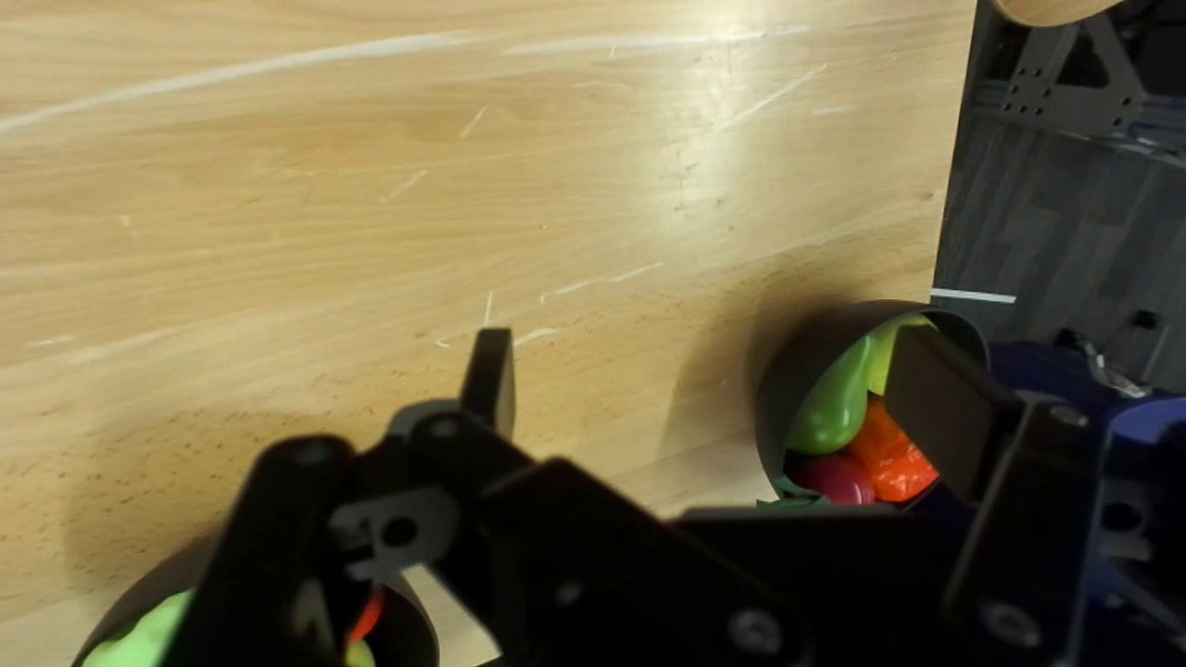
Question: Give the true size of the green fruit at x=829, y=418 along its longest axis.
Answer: 72 mm

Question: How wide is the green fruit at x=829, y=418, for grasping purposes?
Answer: 38 mm

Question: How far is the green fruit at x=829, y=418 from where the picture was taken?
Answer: 425 mm

